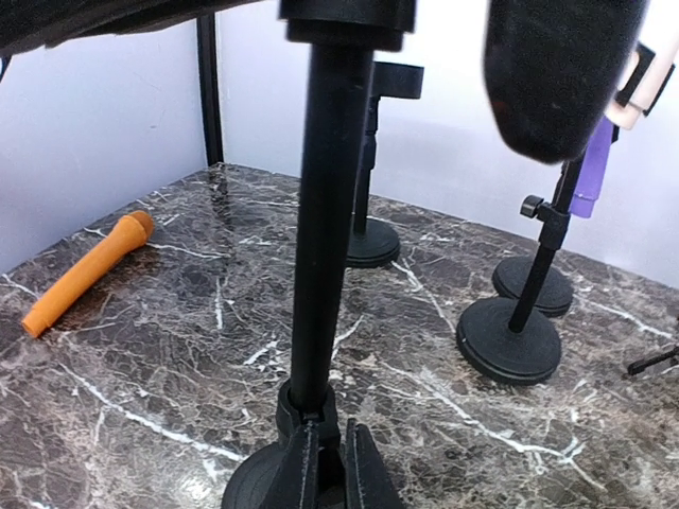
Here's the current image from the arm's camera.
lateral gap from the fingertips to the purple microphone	24.0 cm right
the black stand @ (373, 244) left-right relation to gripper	right
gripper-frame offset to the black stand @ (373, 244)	5.4 cm right, 9.6 cm down and 35.4 cm forward
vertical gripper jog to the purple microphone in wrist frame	2.3 cm up
